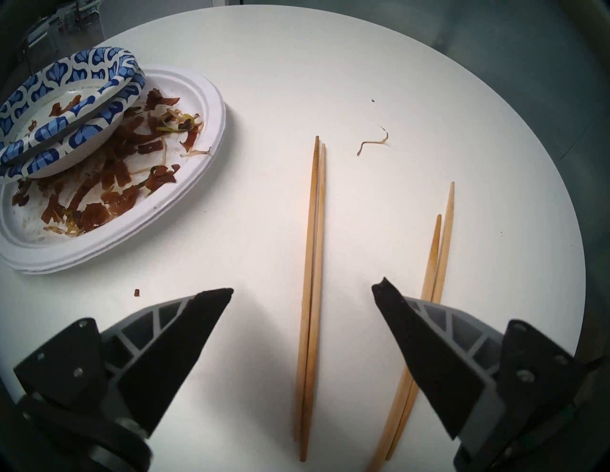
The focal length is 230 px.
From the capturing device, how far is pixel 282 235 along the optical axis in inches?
6.82

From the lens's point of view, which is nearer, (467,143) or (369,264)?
(369,264)

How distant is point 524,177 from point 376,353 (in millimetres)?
319

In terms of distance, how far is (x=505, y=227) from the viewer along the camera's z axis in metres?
0.208

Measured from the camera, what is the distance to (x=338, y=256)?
0.170m

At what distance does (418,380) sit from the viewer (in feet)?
0.240

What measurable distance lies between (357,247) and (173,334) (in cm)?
13.7

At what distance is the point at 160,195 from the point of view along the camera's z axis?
0.147 meters

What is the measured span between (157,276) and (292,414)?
0.390ft

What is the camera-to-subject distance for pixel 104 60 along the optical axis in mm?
186

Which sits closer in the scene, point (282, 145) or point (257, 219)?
point (257, 219)

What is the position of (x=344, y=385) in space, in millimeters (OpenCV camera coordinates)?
(25, 92, 128)

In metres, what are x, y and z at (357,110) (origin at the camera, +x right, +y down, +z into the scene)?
(0.067, -0.145, 0.271)

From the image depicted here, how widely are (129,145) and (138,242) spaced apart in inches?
3.99

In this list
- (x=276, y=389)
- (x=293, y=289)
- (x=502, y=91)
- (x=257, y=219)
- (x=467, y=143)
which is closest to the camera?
(x=276, y=389)

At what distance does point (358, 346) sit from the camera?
14.1 cm

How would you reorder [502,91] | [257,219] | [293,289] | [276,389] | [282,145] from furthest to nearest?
[502,91] > [282,145] > [257,219] > [293,289] > [276,389]

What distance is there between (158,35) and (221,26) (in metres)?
0.121

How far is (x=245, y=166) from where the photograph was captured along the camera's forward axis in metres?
0.203

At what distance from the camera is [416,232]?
0.190 m

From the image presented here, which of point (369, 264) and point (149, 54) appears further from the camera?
point (149, 54)

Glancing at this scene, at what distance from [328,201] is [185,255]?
11.8cm

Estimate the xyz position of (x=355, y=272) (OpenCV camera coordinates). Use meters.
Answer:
(0.039, 0.030, 0.165)
